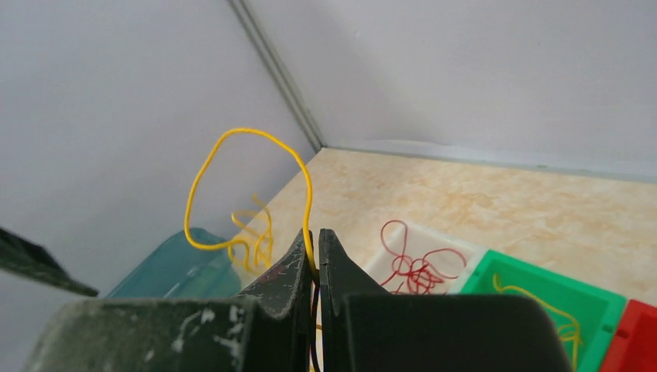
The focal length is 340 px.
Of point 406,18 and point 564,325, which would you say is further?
point 406,18

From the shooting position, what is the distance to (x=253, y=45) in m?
0.78

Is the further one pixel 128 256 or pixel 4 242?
pixel 128 256

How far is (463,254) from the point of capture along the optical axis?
0.39 m

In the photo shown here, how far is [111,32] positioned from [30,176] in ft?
0.93

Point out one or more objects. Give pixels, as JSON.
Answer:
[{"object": "yellow cable", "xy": [246, 130]}]

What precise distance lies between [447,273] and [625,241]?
0.21m

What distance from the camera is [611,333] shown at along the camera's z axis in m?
0.27

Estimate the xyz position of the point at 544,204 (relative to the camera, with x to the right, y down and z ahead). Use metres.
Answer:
(0.305, 0.024, 0.470)

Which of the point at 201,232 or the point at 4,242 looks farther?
the point at 201,232

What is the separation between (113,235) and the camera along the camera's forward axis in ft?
2.10

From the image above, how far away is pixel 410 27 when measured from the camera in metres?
0.53

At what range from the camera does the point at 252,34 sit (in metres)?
0.76

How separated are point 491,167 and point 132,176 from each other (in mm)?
667

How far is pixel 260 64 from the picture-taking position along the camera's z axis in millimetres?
794

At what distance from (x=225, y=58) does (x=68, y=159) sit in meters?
0.36

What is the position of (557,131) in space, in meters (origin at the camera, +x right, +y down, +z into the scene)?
(0.343, -0.085, 0.497)

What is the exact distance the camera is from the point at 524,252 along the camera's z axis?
1.415 ft
